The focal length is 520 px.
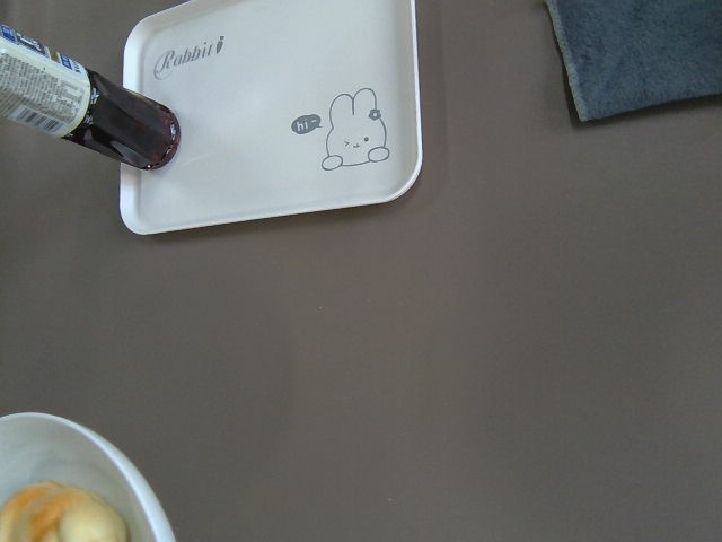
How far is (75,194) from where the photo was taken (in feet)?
1.82

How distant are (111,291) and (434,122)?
35.3 cm

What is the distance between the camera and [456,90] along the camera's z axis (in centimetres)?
39.0

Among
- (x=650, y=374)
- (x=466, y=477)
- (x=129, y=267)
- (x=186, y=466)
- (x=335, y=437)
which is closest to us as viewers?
(x=650, y=374)

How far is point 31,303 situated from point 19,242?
0.242 feet

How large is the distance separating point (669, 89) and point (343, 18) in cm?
25.6

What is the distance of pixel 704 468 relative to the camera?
0.30 m

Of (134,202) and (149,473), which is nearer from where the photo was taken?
(149,473)

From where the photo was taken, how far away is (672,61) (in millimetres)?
324

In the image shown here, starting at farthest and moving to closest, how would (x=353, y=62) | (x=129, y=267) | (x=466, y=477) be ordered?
(x=129, y=267) > (x=353, y=62) > (x=466, y=477)

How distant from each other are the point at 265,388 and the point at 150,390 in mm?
127

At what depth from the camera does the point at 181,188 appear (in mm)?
491

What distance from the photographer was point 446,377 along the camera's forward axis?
37.1 cm

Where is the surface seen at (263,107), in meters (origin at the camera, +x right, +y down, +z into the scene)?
(-0.088, -0.143, 0.461)

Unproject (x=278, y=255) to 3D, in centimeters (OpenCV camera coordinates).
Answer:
(-7.1, -1.1, 44.0)

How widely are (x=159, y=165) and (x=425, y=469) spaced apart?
0.36 metres

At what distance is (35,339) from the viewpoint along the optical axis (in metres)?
0.56

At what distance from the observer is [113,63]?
0.55m

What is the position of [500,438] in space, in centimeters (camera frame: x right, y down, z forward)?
(9.3, 11.4, 35.2)

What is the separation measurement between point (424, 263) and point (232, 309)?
0.18 meters

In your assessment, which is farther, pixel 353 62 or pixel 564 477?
pixel 353 62

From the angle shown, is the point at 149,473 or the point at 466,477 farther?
the point at 149,473

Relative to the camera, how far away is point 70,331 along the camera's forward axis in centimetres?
53.5
